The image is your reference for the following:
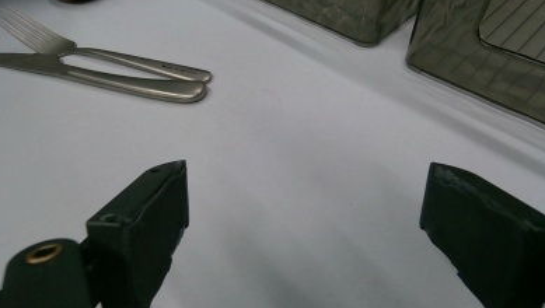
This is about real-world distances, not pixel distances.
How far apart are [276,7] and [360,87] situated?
117mm

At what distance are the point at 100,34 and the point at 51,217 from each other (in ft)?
0.579

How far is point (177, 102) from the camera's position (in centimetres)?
19.4

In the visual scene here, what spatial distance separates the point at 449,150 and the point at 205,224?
0.122 m

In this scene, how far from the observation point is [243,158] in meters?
0.160

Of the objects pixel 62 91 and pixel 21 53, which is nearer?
pixel 62 91

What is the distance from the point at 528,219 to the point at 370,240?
6.8 cm

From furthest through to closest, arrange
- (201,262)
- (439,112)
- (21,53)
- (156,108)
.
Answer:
(21,53) > (156,108) > (439,112) > (201,262)

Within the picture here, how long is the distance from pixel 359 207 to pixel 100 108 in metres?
0.174

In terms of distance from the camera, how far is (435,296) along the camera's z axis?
0.362 feet

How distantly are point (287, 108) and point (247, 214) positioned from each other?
0.228 feet

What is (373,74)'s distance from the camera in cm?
18.6

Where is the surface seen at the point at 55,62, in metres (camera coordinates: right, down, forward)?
(-0.169, -0.071, 0.236)

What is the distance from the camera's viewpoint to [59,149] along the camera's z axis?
0.599 ft

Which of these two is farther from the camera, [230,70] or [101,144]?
[230,70]

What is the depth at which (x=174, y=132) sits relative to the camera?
179 mm

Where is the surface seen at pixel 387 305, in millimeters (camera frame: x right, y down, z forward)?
(42, 56, 110)

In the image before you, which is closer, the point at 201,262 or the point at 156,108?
the point at 201,262

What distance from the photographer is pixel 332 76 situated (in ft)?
0.622

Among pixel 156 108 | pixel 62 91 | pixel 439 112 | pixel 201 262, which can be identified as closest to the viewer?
pixel 201 262

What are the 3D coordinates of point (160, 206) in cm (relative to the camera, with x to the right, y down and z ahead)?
(-2.6, 1.2, 7.1)

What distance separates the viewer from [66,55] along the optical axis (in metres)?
0.245

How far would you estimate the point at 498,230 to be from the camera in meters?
0.067
